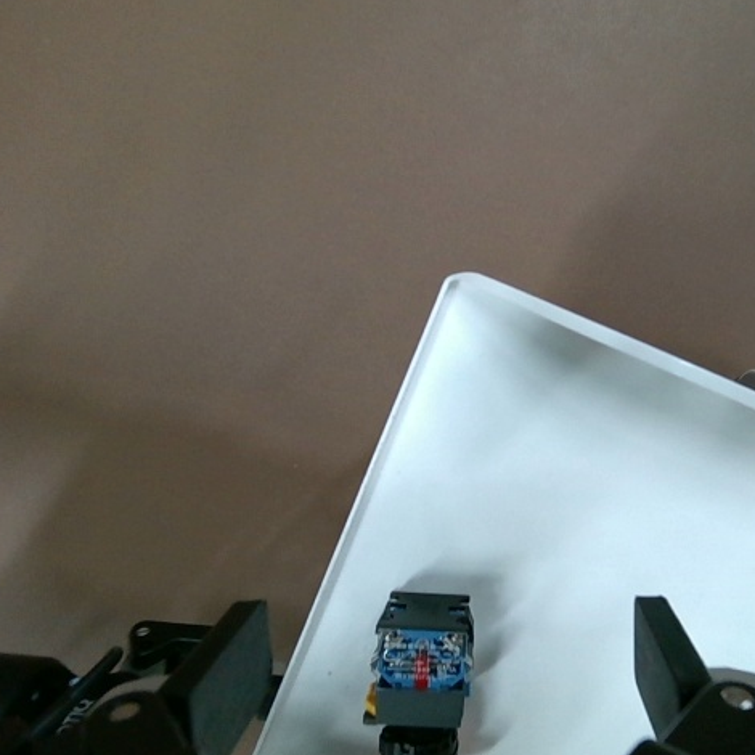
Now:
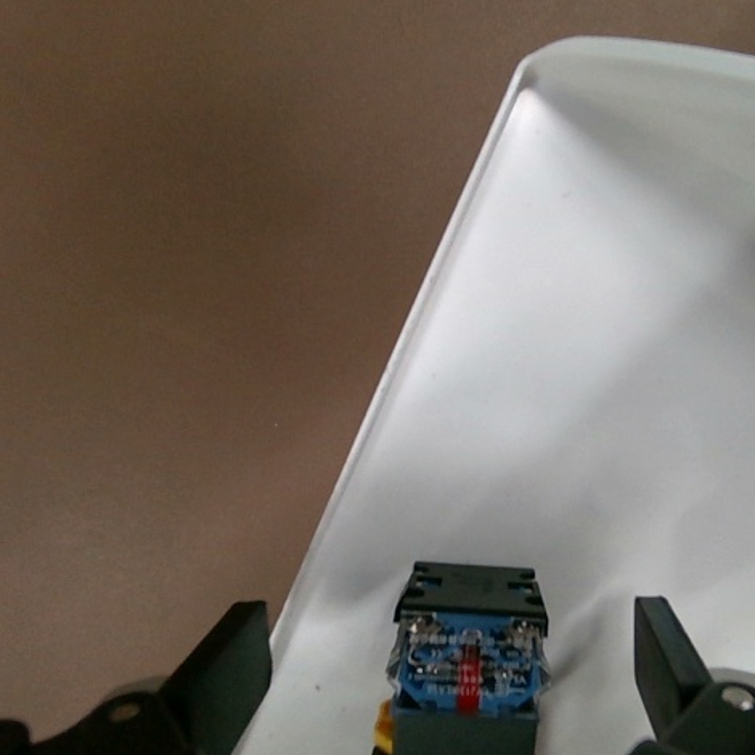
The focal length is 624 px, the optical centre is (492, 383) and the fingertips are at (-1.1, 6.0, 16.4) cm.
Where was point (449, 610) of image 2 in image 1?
[408, 627]
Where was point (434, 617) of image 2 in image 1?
[398, 632]
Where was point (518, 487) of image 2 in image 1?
[459, 543]
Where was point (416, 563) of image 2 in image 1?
[392, 592]
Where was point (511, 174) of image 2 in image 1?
[446, 340]
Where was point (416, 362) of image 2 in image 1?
[386, 465]
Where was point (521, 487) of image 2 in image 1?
[461, 543]
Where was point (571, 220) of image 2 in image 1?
[487, 371]
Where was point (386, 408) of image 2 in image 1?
[368, 497]
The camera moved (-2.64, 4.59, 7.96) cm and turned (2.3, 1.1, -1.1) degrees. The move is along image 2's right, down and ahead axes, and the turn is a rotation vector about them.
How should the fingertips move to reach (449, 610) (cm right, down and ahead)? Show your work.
In image 1: (408, 627)
Lens distortion: small
Without the rotation = (408, 627) rotated by (-2.3, -1.1, 1.1) degrees = (389, 655)
Parallax in x = 389 − 449 = -60 px
Pixels from centre = 389 − 492 = -103 px
Depth = (focal length × move right − pixels from centre × move ahead) / parallax = (624 × (-2.64) − (-103) × 7.96) / (-60) = (-1647.36 − (-819.88)) / (-60) = -827.48 / (-60) = 13.8 cm
Right of the camera = (x − centre x) × depth / focal length = (449 − 492) × 13.8 / 624 = -1.0 cm
Down from the camera = (y − centre y) × depth / focal length = (610 − 383) × 13.8 / 624 = 5.0 cm
From the fingertips = (right, down, depth) − fingertips = (-1.0, 5.0, 13.8) − (-1.1, 6.0, 16.4) = (0.1, -1.0, -2.6) cm
Between the fingers? maybe
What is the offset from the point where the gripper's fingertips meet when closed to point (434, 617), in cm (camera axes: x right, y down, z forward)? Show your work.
In image 1: (398, 632)
Lens distortion: small
Without the rotation = (398, 632) rotated by (-2.3, -1.1, 1.1) degrees = (379, 660)
Parallax in x = 379 − 434 = -55 px
Pixels from centre = 379 − 492 = -113 px
Depth = (focal length × move right − pixels from centre × move ahead) / parallax = (624 × (-2.64) − (-113) × 7.96) / (-55) = (-1647.36 − (-899.48)) / (-55) = -747.88 / (-55) = 13.6 cm
Right of the camera = (x − centre x) × depth / focal length = (434 − 492) × 13.6 / 624 = -1.3 cm
Down from the camera = (y − centre y) × depth / focal length = (617 − 383) × 13.6 / 624 = 5.1 cm
From the fingertips = (right, down, depth) − fingertips = (-1.3, 5.1, 13.6) − (-1.1, 6.0, 16.4) = (-0.2, -0.9, -2.8) cm
Between the fingers? maybe
